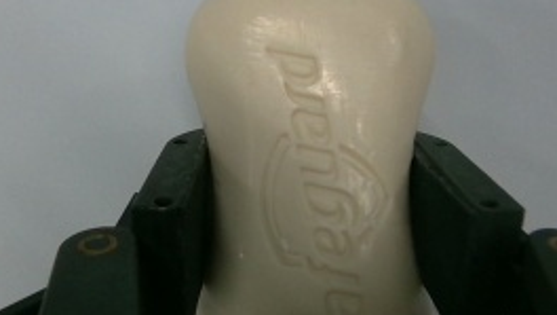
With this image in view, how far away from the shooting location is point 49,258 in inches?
4.95

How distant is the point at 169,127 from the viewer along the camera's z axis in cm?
12.9

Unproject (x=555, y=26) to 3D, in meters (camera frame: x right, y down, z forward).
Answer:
(0.080, -0.038, 0.132)

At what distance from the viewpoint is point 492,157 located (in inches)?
5.06

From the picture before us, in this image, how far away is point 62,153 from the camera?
0.421 feet

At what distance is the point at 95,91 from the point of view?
130mm

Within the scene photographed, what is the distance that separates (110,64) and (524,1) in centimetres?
12.2

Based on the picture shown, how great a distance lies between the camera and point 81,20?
132 millimetres

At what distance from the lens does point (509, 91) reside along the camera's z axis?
130mm

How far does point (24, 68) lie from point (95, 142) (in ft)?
0.10

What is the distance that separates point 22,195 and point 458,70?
0.421 feet

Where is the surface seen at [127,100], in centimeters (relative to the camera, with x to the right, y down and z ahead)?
(-4.3, -1.6, 13.0)

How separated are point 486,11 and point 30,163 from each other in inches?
5.44

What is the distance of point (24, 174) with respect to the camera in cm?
12.8

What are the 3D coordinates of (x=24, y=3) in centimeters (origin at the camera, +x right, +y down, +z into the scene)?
(-7.6, -4.6, 13.2)

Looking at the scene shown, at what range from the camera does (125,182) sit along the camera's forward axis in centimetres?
12.8

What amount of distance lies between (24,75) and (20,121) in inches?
0.54
